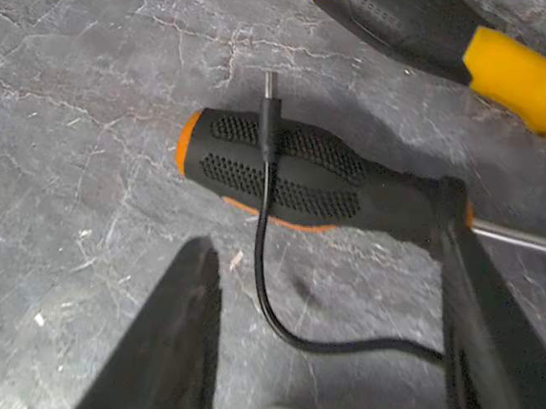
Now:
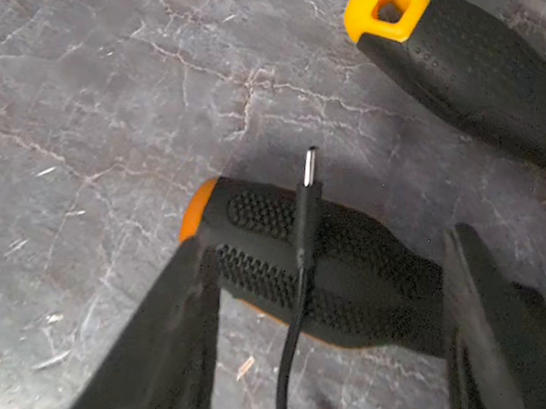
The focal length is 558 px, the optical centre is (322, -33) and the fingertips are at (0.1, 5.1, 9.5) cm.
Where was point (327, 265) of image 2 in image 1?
[288, 161]
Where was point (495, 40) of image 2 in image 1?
out of view
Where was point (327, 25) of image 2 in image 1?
out of view
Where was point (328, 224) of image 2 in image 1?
[287, 129]
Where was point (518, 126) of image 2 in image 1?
[438, 50]
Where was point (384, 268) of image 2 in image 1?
[337, 164]
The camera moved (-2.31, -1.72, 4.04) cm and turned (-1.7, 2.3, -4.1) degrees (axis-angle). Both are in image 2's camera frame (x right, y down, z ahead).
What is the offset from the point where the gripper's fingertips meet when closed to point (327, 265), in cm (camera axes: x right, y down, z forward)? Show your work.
Same point in image 1: (288, 161)
Lens distortion: small
Without the rotation = (288, 161) rotated by (1.7, -2.3, 4.1) degrees = (253, 140)
Disparity in y = 140 - 265 = -125 px
Pixels from centre = 140 - (-33) = 173 px
Depth = (focal length * move down - pixels from centre * move ahead) / disparity = (558 * (-1.72) - 173 * 4.04) / (-125) = (-959.76 - 698.92) / (-125) = -1658.68 / (-125) = 13.3 cm
Right of the camera: about 0.1 cm
Down from the camera: about 6.7 cm
From the fingertips = (right, down, depth) - fingertips = (0.1, 6.7, 13.3) - (0.1, 5.1, 9.5) = (0.0, 1.6, 3.8) cm
Between the fingers? no
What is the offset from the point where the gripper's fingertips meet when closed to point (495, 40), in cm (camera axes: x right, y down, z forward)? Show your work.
Same point in image 1: out of view, so can't triangulate
Depth by eye: about 15.5 cm
Right of the camera = (x - centre x) * depth / focal length = (495 - 322) * 15.5 / 558 = 4.8 cm
Down from the camera = (y - centre y) * depth / focal length = (40 - (-33)) * 15.5 / 558 = 2.0 cm
From the fingertips = (right, down, depth) - fingertips = (4.8, 2.0, 15.5) - (0.1, 5.1, 9.5) = (4.7, -3.1, 6.0) cm
Between the fingers? no
